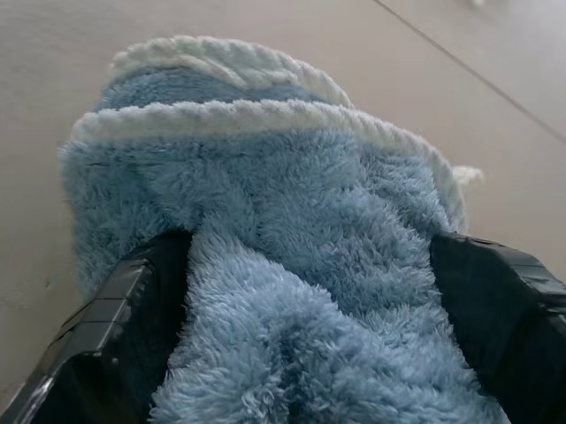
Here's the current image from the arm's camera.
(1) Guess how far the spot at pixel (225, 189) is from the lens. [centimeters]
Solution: It's 8.5cm away.
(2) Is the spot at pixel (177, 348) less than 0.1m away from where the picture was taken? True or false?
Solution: True
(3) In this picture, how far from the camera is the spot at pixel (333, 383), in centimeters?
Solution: The depth is 5.8cm.
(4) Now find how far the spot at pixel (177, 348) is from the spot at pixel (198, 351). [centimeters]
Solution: Approximately 0.7cm.
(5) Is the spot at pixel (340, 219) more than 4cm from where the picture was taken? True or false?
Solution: True
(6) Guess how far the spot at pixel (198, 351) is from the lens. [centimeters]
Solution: Depth: 6.3cm.
